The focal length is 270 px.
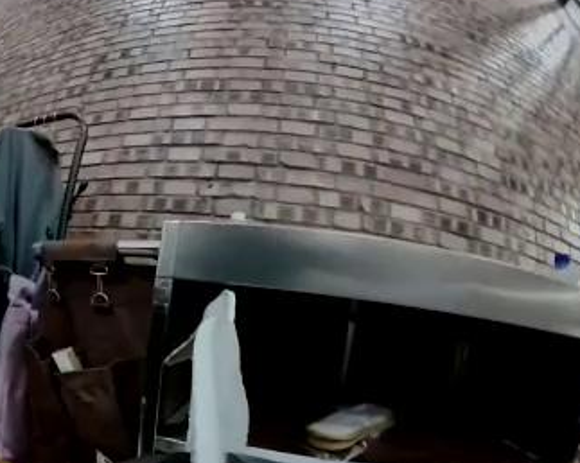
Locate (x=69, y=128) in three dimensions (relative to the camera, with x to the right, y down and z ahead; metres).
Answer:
(-0.841, -0.489, 0.895)

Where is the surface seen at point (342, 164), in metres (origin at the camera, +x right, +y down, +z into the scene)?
(0.171, -0.220, 0.947)

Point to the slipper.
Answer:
(218, 417)

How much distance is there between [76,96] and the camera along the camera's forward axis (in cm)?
94.8

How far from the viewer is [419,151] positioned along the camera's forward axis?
101.1 cm

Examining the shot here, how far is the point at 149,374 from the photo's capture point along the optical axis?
0.279 m

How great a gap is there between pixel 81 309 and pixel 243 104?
2.880 feet

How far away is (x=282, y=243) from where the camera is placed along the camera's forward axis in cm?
33.7

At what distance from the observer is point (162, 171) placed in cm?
86.9

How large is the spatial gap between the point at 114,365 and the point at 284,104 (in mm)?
974

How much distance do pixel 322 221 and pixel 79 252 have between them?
0.683 m

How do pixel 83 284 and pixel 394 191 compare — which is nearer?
pixel 83 284

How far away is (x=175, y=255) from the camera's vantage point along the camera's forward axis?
12.84 inches

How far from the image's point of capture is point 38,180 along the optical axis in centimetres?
57.7

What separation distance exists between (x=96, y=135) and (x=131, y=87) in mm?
249

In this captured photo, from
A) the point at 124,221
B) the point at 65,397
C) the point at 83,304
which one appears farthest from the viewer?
the point at 124,221

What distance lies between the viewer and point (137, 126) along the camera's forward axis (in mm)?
916

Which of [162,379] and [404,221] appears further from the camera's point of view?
[404,221]
